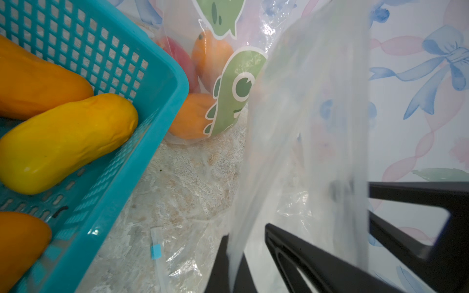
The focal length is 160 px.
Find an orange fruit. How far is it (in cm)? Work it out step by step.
Position in the image: (212, 51)
Endpoints: (191, 52), (223, 68)
Apparent size = sqrt((223 - 191)^2 + (68 - 52)^2) = 36 px
Real size: about 4.4 cm
Distance = focal length * real size / apparent size = 160 * 4.4 / 36 = 19.6 cm
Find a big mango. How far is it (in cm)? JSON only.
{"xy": [62, 138], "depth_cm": 14.2}
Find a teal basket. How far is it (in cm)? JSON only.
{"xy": [79, 34], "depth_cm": 17.1}
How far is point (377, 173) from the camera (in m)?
0.468
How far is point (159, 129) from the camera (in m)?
0.145
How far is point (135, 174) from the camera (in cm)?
12.0
